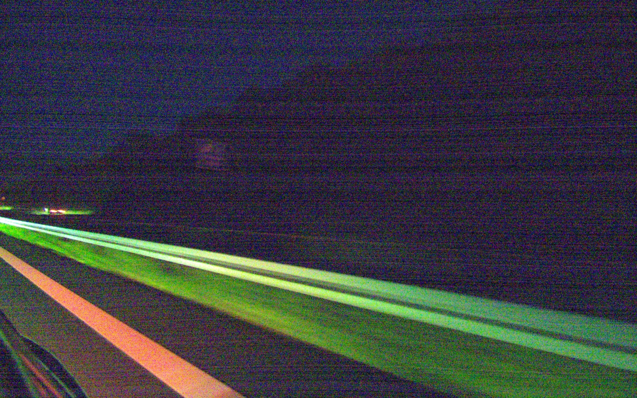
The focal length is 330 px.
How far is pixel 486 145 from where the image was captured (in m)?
24.8

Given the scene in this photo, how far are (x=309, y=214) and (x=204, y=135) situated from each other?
66.3 feet

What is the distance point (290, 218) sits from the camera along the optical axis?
35.0m

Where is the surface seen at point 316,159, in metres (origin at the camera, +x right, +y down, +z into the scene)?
(0.26, -3.80, 33.67)

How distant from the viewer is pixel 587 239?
55.5 feet

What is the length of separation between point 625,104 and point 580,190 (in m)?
5.37

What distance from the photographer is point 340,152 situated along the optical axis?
32.2 meters

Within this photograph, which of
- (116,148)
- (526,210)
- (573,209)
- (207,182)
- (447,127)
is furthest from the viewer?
(116,148)

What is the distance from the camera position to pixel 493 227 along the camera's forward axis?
19.8 meters

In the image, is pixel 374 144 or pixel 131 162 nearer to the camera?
pixel 374 144

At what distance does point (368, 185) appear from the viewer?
30.2 metres

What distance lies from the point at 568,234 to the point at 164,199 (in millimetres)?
57994

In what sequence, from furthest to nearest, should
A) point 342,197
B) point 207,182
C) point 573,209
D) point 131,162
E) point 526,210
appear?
point 131,162 > point 207,182 > point 342,197 > point 526,210 > point 573,209

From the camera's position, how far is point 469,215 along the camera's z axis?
24528mm

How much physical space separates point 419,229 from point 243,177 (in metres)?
23.3

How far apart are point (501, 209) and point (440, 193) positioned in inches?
175

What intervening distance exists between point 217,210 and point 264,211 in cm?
939

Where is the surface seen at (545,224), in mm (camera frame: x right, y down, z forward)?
(14958, 1629, 21313)

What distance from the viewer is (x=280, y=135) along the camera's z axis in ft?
132

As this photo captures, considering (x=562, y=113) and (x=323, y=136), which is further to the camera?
(x=323, y=136)

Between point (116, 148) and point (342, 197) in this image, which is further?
point (116, 148)

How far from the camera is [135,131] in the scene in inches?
2647

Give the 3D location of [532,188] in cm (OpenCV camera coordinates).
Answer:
(1491, -60, 2252)
